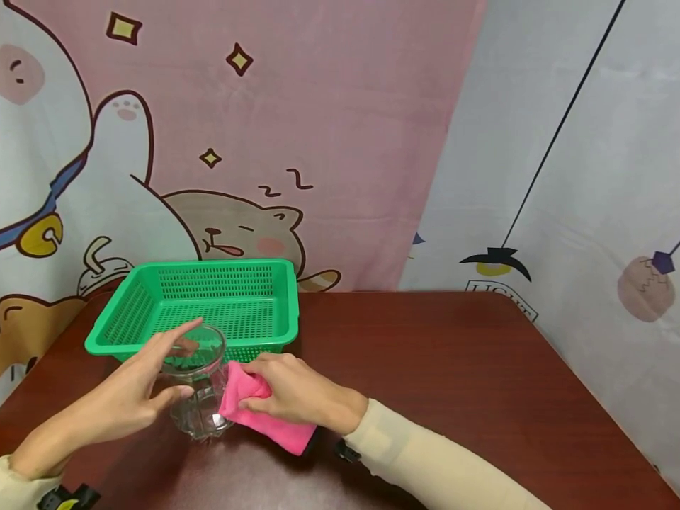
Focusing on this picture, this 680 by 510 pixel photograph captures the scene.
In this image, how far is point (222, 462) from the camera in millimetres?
467

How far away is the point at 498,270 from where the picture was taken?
85.0cm

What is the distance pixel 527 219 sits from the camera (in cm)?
74.7

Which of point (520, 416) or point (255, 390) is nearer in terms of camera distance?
point (255, 390)

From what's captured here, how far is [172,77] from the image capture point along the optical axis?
504 millimetres

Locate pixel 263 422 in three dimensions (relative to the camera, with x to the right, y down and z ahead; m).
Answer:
(-0.106, 0.257, 0.452)

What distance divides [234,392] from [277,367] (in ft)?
0.274

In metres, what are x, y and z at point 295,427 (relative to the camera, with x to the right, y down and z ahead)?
(-0.060, 0.257, 0.442)

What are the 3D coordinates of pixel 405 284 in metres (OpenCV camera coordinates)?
(0.162, 0.082, 0.849)

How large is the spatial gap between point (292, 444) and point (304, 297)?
0.398 metres

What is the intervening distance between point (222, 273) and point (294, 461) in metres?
0.431

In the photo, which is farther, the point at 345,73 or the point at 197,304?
the point at 197,304

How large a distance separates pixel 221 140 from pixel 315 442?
0.560m

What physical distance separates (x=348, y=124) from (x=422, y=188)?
8.16 inches

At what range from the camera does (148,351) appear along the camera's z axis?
393 mm

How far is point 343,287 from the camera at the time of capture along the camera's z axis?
0.821m

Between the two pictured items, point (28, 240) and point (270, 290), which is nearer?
point (28, 240)

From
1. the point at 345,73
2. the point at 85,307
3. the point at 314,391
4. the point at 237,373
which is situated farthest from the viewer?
the point at 85,307

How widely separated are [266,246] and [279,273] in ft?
0.244

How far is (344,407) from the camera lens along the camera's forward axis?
40.6 centimetres

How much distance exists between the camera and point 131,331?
2.010 ft

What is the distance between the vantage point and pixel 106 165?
1.922 feet

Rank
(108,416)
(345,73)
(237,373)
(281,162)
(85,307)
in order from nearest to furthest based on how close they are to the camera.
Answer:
(108,416), (237,373), (345,73), (281,162), (85,307)
